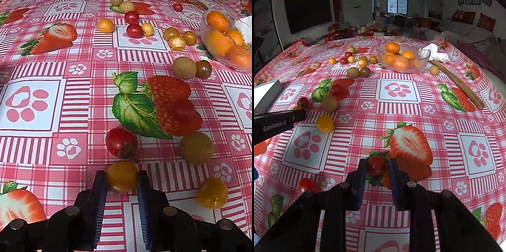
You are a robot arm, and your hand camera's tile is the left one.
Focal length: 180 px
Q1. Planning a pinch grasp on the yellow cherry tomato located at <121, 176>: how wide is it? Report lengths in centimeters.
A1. 1.9 cm

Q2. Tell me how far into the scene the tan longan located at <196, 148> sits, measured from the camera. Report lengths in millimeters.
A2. 127 mm

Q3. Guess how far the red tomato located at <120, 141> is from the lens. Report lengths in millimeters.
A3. 126 mm

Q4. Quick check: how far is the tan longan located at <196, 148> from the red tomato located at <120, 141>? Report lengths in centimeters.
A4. 5.6 cm

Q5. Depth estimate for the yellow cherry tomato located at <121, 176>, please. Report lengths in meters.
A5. 0.111 m

